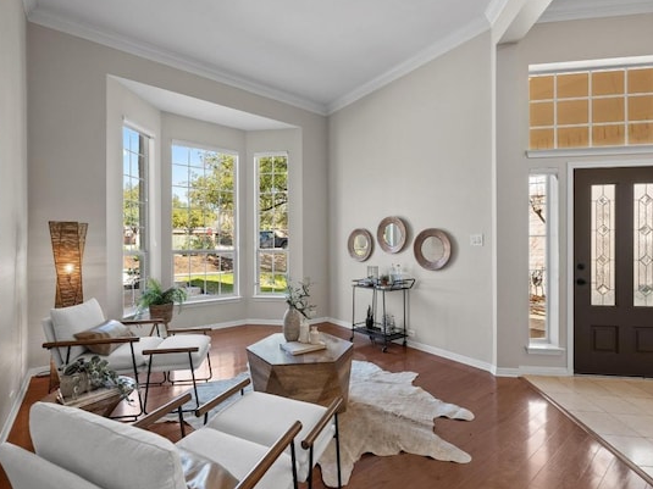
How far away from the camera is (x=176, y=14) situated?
377 centimetres

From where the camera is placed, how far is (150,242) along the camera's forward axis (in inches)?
201

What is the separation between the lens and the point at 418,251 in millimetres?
4718

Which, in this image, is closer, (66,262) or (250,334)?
(66,262)

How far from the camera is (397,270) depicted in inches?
197

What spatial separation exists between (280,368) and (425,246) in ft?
8.78

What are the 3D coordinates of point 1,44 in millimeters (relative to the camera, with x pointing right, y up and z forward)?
(-2220, 1368, 2498)

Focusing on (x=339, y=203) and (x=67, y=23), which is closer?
(x=67, y=23)

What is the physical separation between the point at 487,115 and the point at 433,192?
3.31 feet

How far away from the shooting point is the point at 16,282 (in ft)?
9.86

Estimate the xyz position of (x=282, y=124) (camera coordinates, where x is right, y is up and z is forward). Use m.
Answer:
(-0.70, 1.88, 5.91)

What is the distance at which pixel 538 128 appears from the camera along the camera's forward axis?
4.02 meters

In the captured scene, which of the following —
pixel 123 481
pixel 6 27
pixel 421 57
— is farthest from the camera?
pixel 421 57

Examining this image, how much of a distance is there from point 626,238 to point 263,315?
187 inches

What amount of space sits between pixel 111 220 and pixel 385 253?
3424 mm

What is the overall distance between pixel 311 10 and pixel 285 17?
30 cm

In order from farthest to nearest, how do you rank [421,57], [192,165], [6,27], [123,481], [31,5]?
1. [192,165]
2. [421,57]
3. [31,5]
4. [6,27]
5. [123,481]

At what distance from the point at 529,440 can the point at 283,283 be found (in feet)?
13.8

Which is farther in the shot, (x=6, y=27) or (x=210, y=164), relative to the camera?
(x=210, y=164)

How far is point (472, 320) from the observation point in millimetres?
4150

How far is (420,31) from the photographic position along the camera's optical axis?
13.7 ft

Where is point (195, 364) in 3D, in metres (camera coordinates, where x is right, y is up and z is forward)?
(-1.07, -0.98, 3.06)

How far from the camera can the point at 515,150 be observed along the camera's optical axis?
3.84 m
